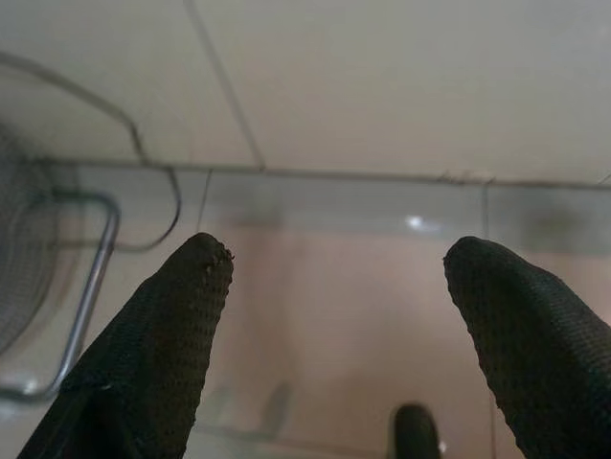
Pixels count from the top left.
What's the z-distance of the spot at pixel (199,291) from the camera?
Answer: 8.2 cm.
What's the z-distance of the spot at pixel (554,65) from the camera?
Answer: 41.4 cm.
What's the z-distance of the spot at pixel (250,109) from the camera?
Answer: 57.2 cm.
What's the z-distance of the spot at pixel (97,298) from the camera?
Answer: 77.4 cm.
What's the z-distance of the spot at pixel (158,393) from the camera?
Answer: 6.4 cm.
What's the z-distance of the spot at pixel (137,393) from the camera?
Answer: 5.9 cm.
